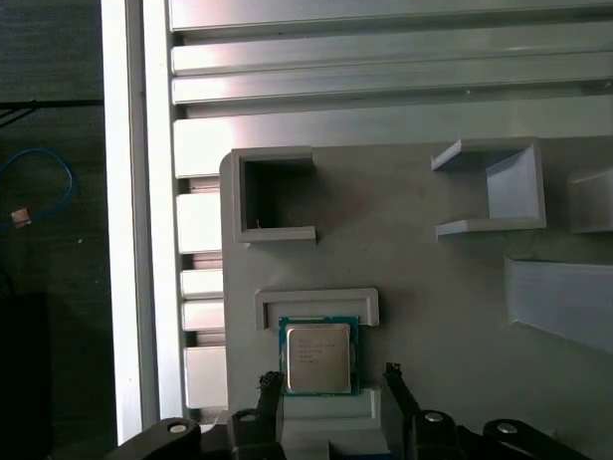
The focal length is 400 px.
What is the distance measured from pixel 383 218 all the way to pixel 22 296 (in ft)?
3.686

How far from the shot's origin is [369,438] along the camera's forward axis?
19.4cm

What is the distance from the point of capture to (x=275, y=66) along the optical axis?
211mm

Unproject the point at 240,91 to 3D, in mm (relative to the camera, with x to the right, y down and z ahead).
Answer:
(-35, -74, 211)

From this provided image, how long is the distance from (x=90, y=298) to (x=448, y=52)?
1124 mm

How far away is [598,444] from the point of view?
192 millimetres

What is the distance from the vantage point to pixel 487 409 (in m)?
0.194

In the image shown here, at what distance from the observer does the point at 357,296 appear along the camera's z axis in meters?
0.186

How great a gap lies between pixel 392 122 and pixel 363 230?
5.9 centimetres

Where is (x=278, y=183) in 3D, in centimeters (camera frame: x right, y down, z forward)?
(-1.4, -2.3, 20.1)

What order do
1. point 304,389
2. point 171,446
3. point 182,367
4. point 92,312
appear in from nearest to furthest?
point 171,446 < point 304,389 < point 182,367 < point 92,312

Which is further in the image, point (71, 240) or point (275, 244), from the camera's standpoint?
point (71, 240)

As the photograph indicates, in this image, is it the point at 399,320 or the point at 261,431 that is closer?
the point at 261,431

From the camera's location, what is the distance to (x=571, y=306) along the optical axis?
0.490ft

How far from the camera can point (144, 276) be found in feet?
0.686

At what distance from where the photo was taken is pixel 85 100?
3.548ft

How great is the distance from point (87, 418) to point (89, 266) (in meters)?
0.412

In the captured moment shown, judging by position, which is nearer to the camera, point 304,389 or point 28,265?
point 304,389

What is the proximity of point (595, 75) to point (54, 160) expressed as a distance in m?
1.253

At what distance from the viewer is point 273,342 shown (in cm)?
19.6

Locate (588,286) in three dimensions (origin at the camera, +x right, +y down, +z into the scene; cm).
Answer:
(10.1, 2.0, 13.9)

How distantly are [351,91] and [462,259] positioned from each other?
104 millimetres

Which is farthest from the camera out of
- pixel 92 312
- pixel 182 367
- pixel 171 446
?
pixel 92 312
